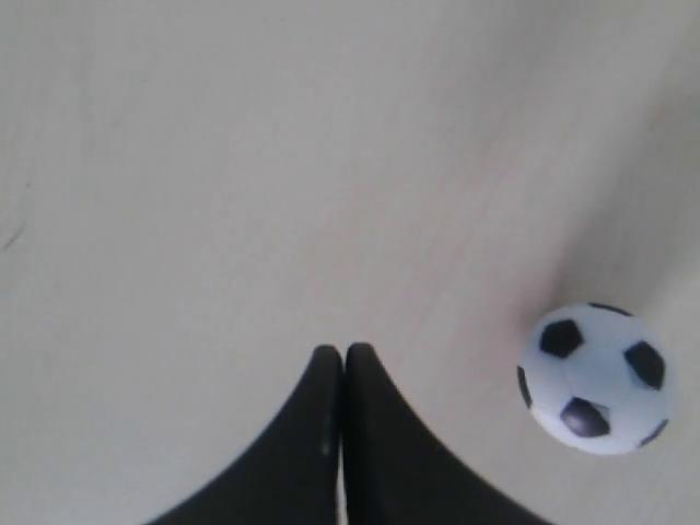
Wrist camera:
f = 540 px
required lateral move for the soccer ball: right
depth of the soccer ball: 4.6 inches
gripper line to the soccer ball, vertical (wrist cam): up by 0.1 inches
